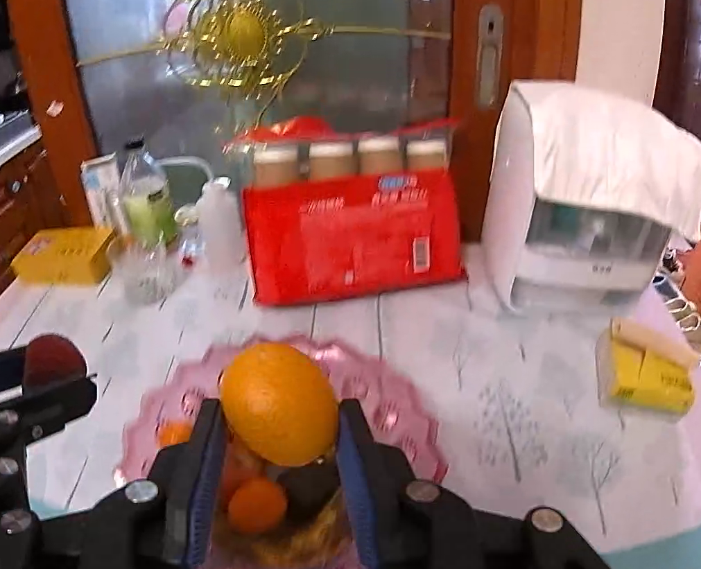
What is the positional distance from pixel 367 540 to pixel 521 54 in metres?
0.63

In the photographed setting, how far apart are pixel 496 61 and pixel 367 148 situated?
0.25 m

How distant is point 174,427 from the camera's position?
333mm

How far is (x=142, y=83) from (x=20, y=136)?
125.3cm

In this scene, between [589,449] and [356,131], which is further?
[356,131]

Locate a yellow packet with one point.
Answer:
(646, 378)

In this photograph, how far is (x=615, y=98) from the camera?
0.41m

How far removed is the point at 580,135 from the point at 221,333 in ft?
1.61

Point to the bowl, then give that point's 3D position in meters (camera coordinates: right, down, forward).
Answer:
(396, 398), at (0.045, 0.106, 0.385)

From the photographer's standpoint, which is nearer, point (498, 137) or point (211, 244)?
point (498, 137)

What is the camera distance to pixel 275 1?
1.646 feet

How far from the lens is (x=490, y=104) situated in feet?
1.88

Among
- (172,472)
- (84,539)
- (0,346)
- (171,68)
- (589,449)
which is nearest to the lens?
(84,539)

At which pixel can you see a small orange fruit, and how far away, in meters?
[280,403], 0.107 meters

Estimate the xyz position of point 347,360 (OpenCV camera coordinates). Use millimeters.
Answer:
(-3, 75, 416)

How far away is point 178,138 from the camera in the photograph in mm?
649

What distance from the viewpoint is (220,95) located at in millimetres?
598

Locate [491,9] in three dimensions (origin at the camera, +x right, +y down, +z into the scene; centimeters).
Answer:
(21.3, -37.9, 47.9)

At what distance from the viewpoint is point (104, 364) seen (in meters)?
0.46

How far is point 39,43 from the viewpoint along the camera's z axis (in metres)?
0.49
